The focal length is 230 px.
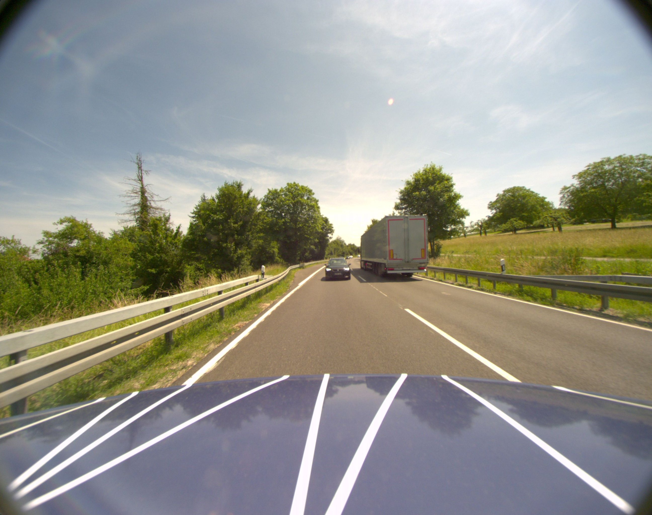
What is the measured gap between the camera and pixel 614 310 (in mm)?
6120

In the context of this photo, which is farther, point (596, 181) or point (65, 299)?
point (596, 181)

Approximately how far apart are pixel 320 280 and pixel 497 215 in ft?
206

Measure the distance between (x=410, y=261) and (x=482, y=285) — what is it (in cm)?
347

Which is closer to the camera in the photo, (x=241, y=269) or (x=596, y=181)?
(x=241, y=269)

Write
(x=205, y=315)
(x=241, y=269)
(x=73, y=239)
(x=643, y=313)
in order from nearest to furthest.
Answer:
(x=205, y=315), (x=643, y=313), (x=73, y=239), (x=241, y=269)

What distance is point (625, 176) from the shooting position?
3696cm

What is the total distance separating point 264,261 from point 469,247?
33.5 metres

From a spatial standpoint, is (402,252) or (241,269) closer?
(402,252)

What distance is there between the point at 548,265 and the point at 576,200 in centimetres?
4634

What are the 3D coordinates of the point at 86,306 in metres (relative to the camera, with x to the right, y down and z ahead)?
(-10.02, 1.94, 9.53)

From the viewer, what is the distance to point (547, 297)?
7648 millimetres

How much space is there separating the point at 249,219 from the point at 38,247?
36.4ft

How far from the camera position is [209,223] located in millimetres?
15894

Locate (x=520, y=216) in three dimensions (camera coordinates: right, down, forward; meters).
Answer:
(46.95, -10.64, 55.67)

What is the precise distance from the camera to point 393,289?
1124cm

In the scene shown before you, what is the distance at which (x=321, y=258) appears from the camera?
7441 centimetres

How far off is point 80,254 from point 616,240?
118 ft

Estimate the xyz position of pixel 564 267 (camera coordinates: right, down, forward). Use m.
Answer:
(10.17, 0.30, 9.81)

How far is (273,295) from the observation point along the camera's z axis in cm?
1006

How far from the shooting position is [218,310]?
5441 mm

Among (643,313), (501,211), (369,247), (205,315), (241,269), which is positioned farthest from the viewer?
(501,211)

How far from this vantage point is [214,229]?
16877mm
